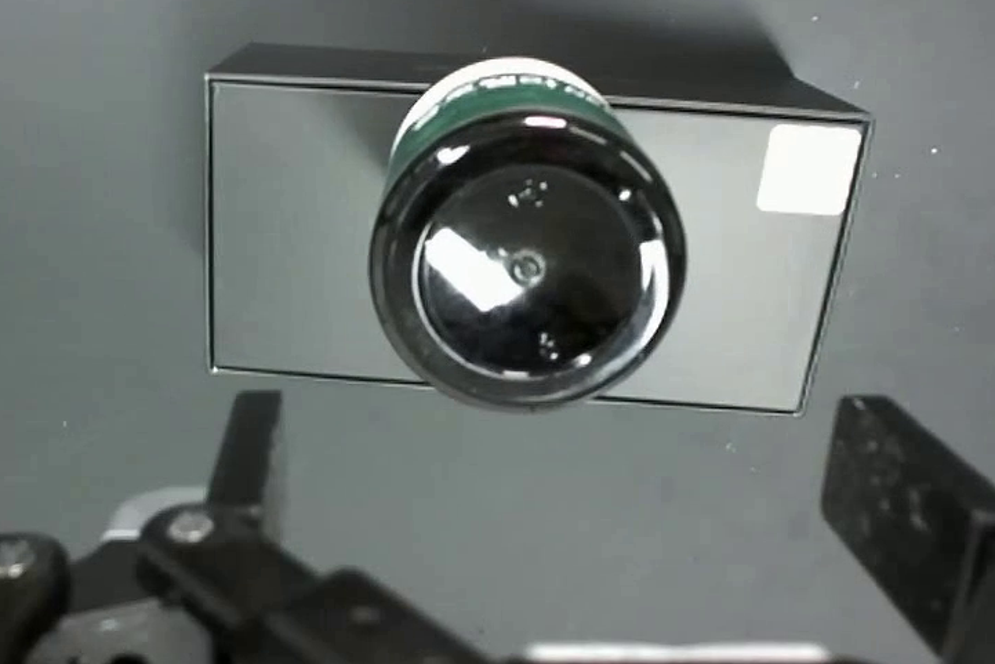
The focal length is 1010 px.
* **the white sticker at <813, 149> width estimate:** 3 centimeters.
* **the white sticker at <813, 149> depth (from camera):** 30 centimeters.
